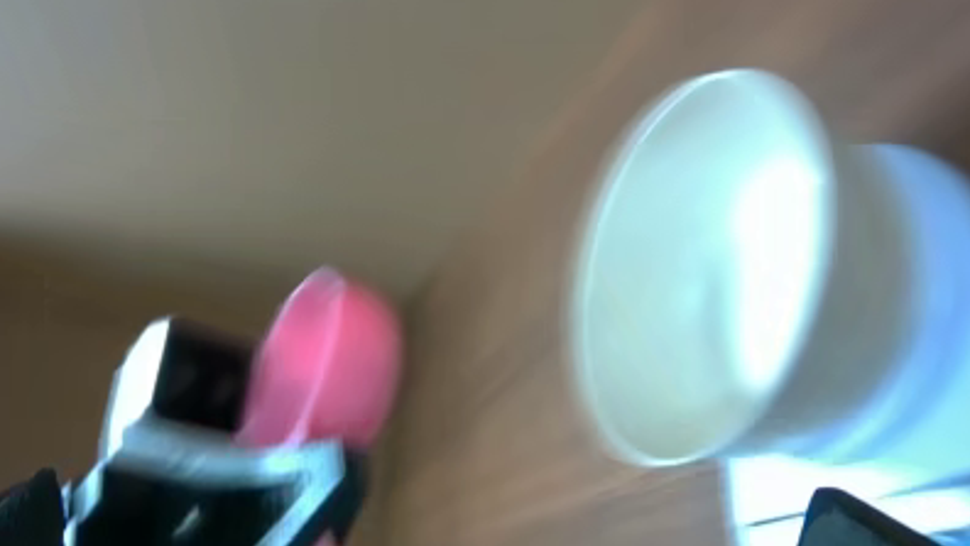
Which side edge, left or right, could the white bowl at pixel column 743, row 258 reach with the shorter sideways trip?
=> right
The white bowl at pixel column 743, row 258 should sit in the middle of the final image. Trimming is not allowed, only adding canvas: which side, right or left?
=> right
